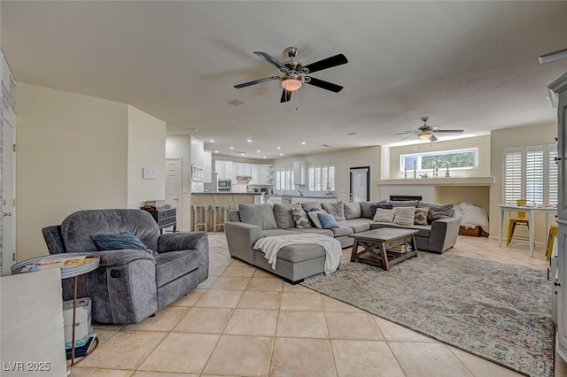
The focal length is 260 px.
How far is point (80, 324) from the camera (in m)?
1.803
